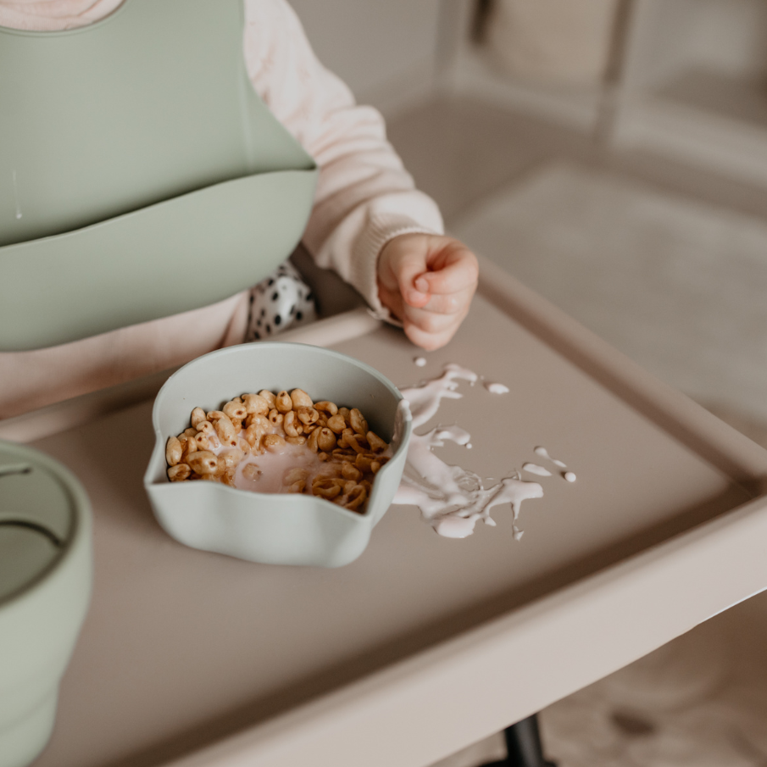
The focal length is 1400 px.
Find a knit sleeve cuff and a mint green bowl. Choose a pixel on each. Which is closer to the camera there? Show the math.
Knit sleeve cuff: at (372, 252), depth ≈ 75.8 cm
Mint green bowl: at (257, 509), depth ≈ 55.2 cm
Compare the depths: 55.2 < 75.8
Closer to the camera: mint green bowl
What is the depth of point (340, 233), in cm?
78.4
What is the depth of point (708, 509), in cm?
61.9
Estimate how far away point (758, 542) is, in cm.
60.4
